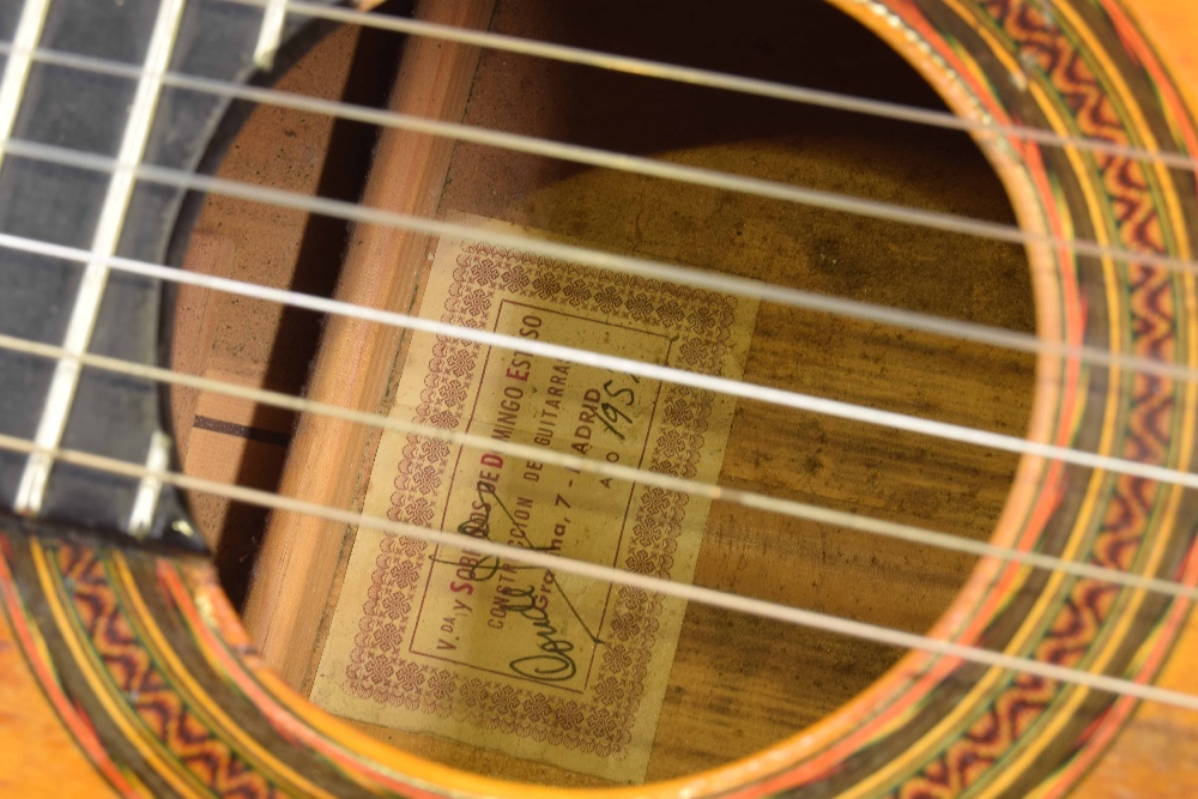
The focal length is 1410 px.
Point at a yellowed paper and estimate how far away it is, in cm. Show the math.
Position in the image: (503, 609)
Opposite edges: (470, 743), (604, 273)
Apparent size = sqrt((604 - 470)^2 + (743 - 273)^2) = 489 px
Real size ≈ 6.8 cm
Depth = focal length * real size / apparent size = 1410 * 6.8 / 489 = 19.6 cm
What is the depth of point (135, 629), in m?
0.133
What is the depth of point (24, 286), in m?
0.134
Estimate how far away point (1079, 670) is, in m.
0.130
